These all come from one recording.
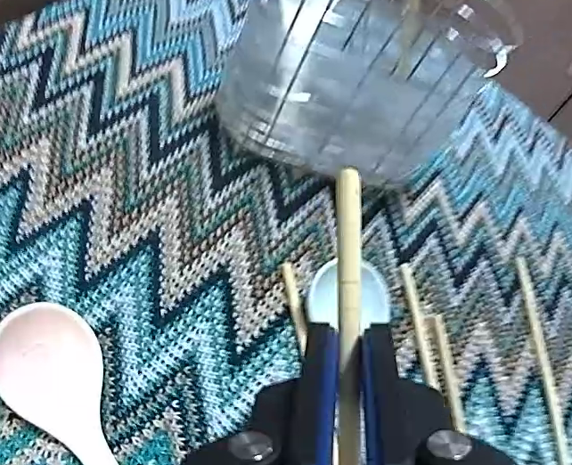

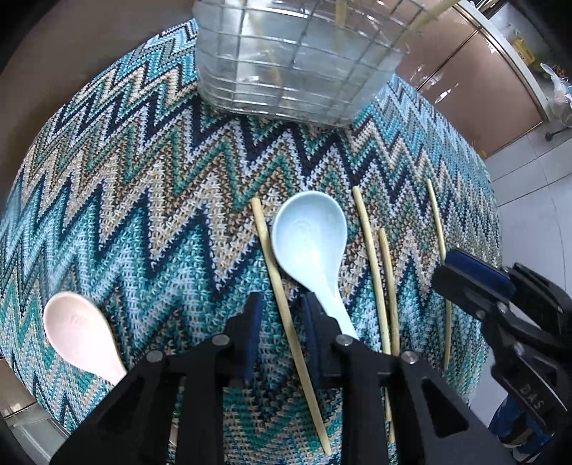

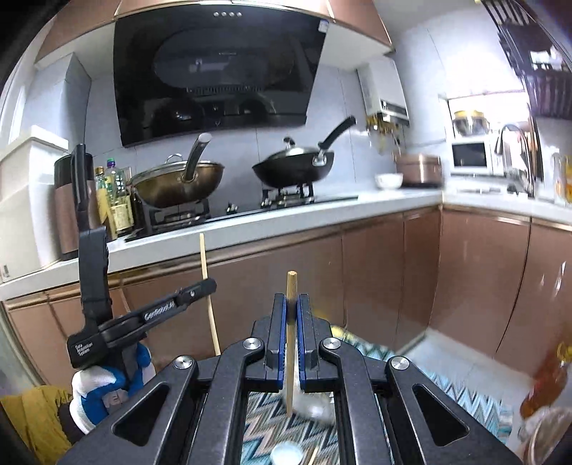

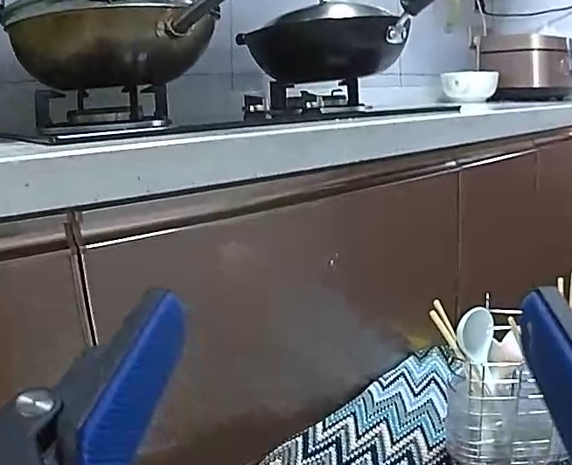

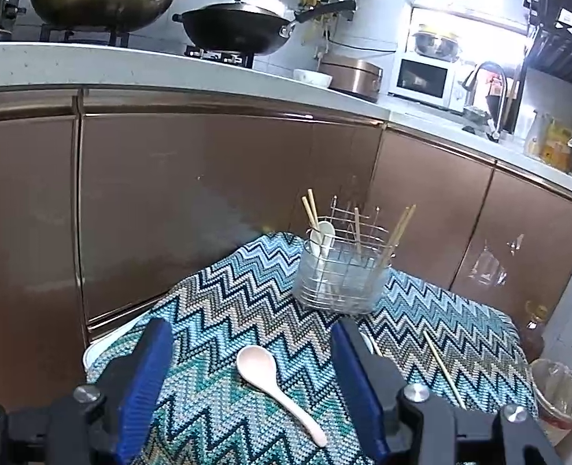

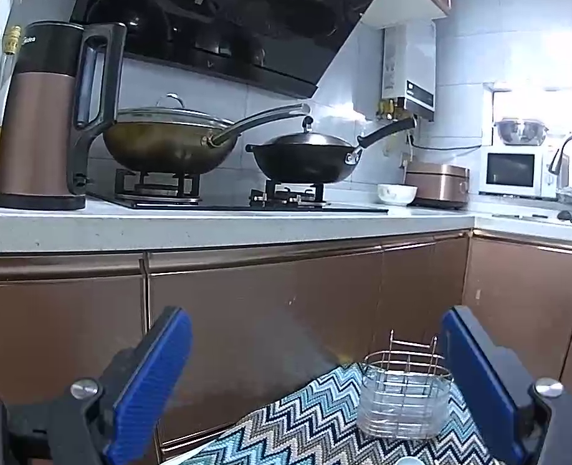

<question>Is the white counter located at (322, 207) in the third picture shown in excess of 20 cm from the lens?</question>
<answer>Yep</answer>
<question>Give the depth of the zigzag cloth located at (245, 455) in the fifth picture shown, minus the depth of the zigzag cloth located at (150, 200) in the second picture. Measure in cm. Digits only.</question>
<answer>17.7</answer>
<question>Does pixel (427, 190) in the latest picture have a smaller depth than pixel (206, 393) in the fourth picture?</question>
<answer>Nope</answer>
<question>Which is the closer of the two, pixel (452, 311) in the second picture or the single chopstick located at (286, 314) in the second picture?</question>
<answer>single chopstick located at (286, 314) in the second picture</answer>
